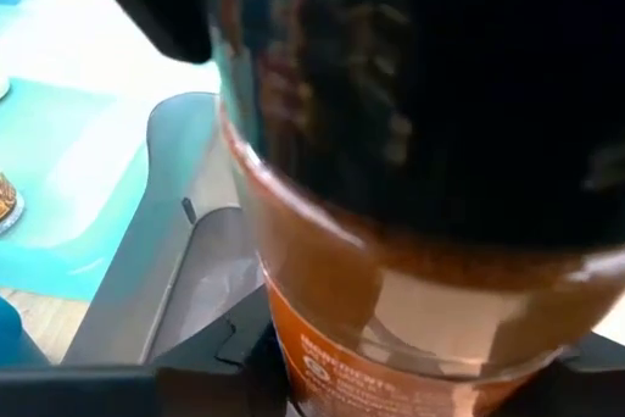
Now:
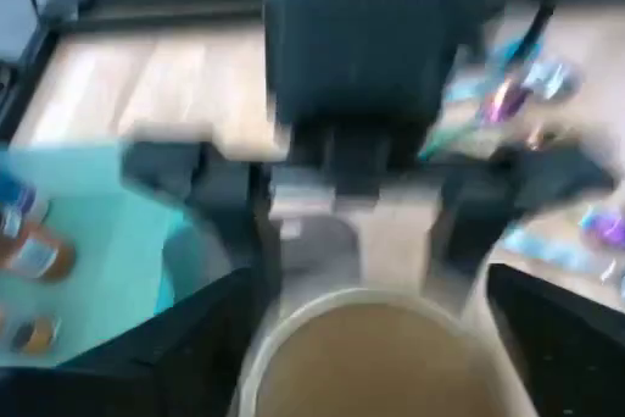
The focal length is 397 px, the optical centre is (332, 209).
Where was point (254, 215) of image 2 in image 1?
moved
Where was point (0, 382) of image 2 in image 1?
on the gripper
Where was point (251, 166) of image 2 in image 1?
moved
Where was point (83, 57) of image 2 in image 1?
out of view
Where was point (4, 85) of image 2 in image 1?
out of view
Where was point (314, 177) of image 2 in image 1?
moved
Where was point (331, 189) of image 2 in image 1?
moved
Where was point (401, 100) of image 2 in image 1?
moved
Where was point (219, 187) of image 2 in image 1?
moved
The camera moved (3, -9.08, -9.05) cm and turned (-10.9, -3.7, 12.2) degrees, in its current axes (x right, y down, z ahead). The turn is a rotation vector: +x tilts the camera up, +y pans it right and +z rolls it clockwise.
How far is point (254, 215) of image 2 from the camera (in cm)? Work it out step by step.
In image 1: it moved, so can't triangulate
Depth ≈ 14.3 cm
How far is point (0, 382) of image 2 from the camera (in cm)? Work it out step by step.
In image 1: it moves with the camera, so can't triangulate
Depth ≈ 3.5 cm
